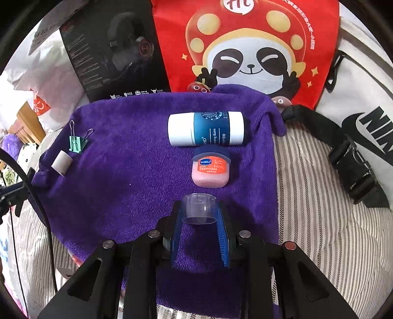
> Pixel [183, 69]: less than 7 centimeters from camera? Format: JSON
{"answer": false}
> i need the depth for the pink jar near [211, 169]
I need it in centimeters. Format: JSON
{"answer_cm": 12.9}
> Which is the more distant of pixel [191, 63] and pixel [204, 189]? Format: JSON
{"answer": "pixel [191, 63]"}
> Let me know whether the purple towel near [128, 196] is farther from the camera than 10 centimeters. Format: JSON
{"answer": true}
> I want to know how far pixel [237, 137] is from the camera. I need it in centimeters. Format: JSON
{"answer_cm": 14.2}
